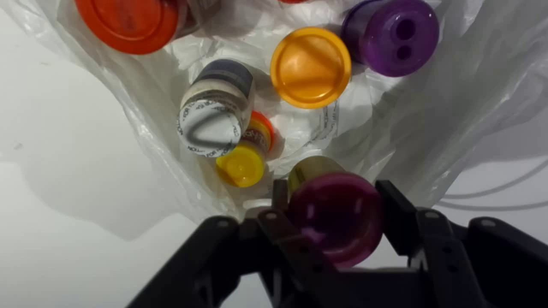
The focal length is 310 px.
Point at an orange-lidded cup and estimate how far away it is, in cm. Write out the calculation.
Pixel: (311, 68)
Edge pixels: (269, 68), (351, 68)
Apparent size = 351 − 269 = 82 px
Actual size ≈ 5.1 cm
Distance = focal length × actual size / apparent size = 310 × 5.1 / 82 = 19.3 cm
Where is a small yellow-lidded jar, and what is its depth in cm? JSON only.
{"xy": [240, 166], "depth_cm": 23.8}
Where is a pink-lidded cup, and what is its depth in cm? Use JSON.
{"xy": [336, 218], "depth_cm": 15.4}
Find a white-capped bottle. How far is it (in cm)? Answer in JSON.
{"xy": [209, 128], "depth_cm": 18.8}
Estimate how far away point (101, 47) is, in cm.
18.8
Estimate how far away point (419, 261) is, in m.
0.103
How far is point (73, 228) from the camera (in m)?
0.360
